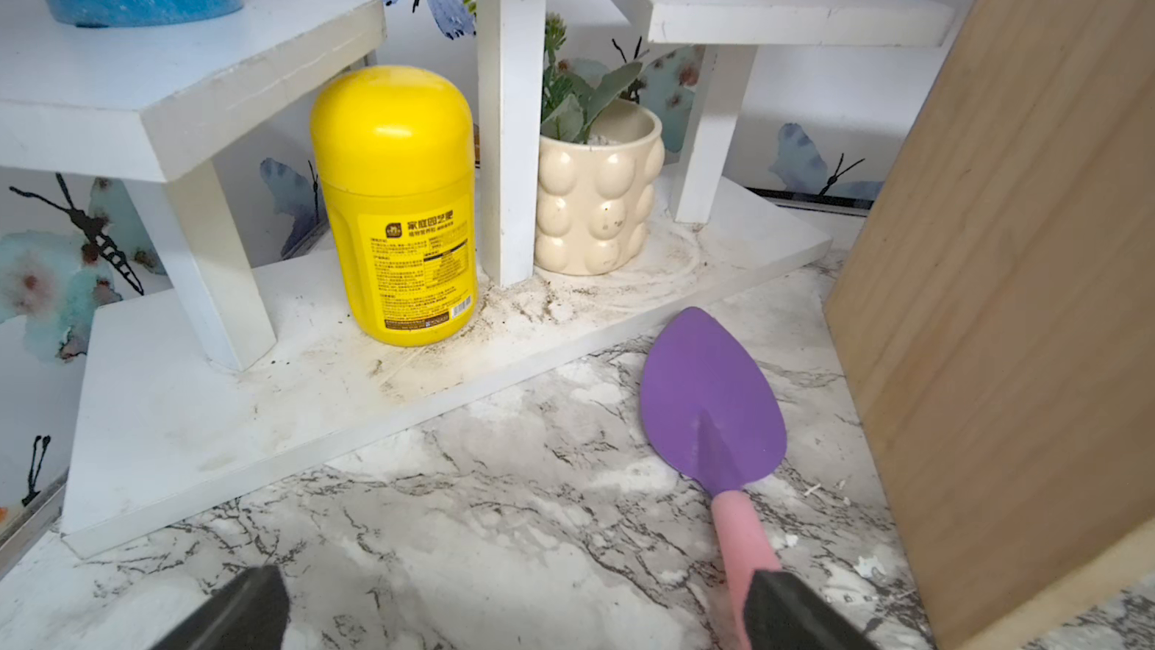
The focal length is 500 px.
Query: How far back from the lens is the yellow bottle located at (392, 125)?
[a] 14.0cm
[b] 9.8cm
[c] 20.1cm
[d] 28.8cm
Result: [c]
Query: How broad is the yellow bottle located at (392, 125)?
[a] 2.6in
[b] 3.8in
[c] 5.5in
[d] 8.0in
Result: [a]
